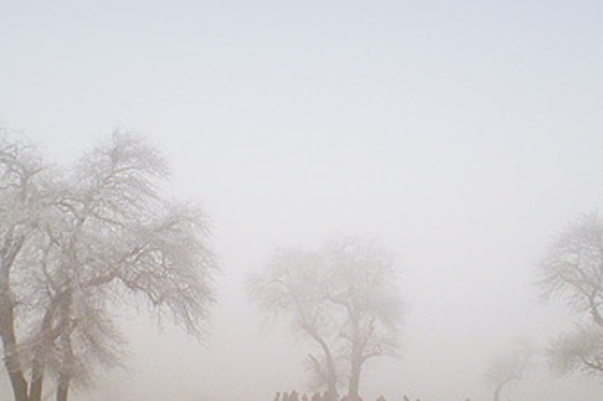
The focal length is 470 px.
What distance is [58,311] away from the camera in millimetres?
16202

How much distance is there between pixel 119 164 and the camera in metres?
17.3

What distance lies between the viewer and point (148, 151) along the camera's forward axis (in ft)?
57.4

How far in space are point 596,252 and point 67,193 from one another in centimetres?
2563

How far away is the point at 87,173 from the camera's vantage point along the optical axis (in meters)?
16.6

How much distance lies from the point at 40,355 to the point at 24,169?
6.45 m

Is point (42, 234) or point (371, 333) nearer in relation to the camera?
point (42, 234)

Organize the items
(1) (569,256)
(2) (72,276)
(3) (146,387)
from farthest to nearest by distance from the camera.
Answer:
1. (3) (146,387)
2. (1) (569,256)
3. (2) (72,276)

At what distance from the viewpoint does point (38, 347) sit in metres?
15.2

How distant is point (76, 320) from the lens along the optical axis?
15359 mm

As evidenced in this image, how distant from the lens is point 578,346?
24.8 m

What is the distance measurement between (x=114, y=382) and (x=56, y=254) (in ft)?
123

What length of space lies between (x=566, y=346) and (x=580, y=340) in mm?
755

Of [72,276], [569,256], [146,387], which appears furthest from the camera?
[146,387]

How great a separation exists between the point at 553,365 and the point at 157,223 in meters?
22.0

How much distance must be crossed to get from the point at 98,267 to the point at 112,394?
123ft

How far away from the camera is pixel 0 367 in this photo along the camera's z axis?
32.7 metres

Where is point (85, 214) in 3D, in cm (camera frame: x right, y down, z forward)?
(-756, 51, 1610)

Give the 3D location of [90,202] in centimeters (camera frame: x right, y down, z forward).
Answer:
(-747, 7, 1632)

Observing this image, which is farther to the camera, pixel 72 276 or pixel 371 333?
pixel 371 333

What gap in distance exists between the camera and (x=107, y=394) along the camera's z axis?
4585 centimetres

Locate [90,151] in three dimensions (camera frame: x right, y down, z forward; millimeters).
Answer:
(-7847, -1797, 17125)

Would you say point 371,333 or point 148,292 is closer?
point 148,292
